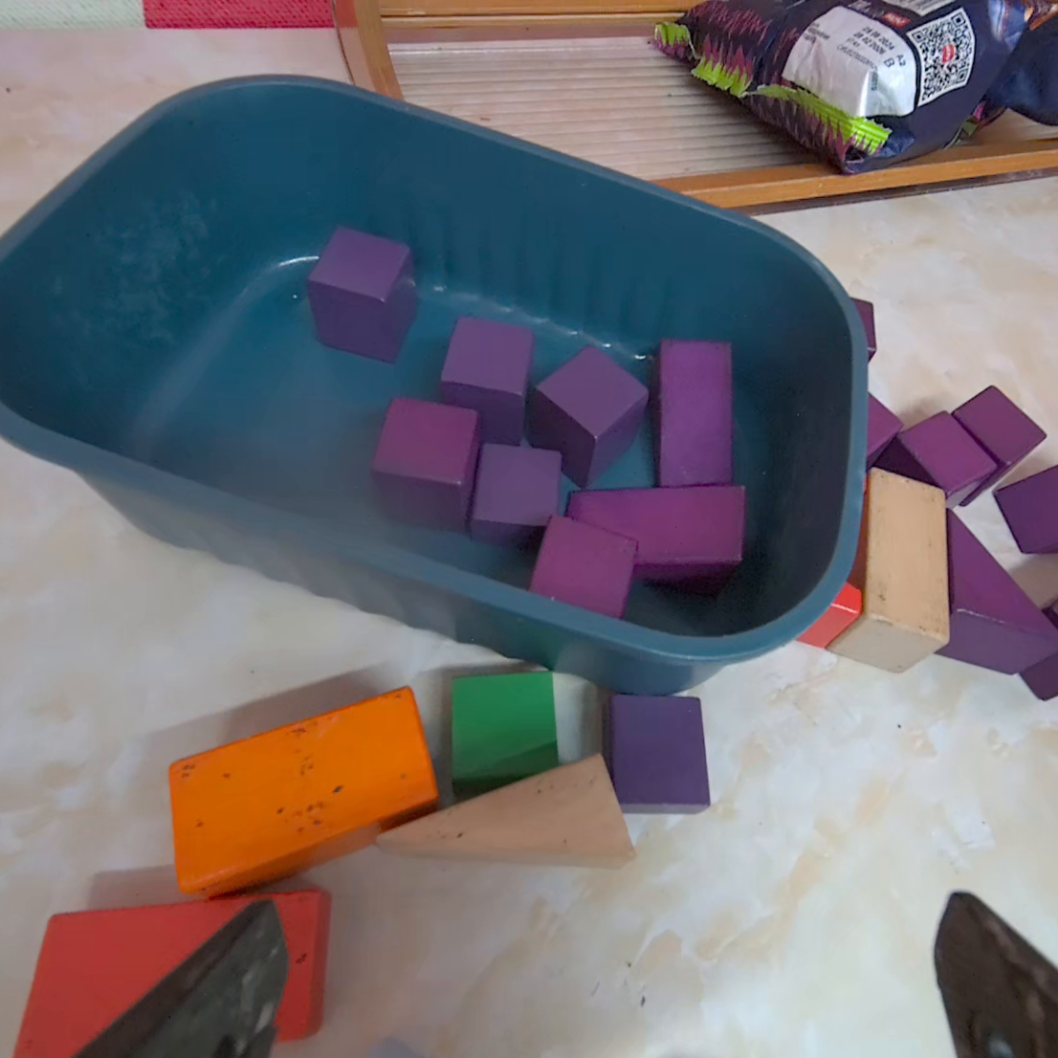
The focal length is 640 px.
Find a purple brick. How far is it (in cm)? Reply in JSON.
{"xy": [362, 284], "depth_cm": 23.5}
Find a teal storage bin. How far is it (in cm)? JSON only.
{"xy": [132, 352], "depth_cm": 21.8}
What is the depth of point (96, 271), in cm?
19.9
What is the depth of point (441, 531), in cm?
22.5
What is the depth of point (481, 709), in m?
0.186
